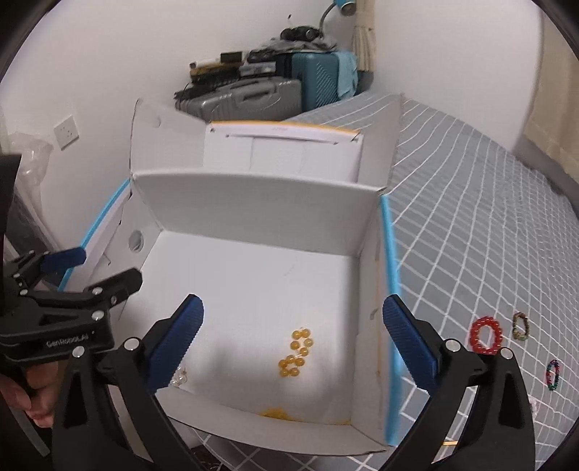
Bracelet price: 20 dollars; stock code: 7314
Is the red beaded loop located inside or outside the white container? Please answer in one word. Outside
Determine whether the spot at <333, 321> or the spot at <392, 267> is closer to the camera. Reply in plain English. Depth-wise, of the spot at <333, 321> and the spot at <392, 267>, the nearer is the spot at <392, 267>.
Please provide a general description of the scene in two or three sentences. An open white box stands on a grey patterned fabric surface, with beaded loops resembling bracelets both within it and scattered to its right. A black gripper extends into the view from the lower edge and the left. Dark items are piled against a pale wall in the background, and beige curtains hang further back.
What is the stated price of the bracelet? The stated price of the bracelet is 20 dollars.
Give me the range from the camera to the open white cardboard box at <253, 202>. Reply in plain English. The open white cardboard box at <253, 202> is at a depth of 25.6 centimeters.
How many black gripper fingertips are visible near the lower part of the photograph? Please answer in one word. Two
how far away is the spot at <433, 237> from the camera in this shot
Reply in plain English. The spot at <433, 237> has a depth from the camera of 34.8 centimeters.
Estimate the distance from the camera to the spot at <120, 207>. Reply in plain English. From where the picture was taken, the spot at <120, 207> is about 23.2 centimeters away.
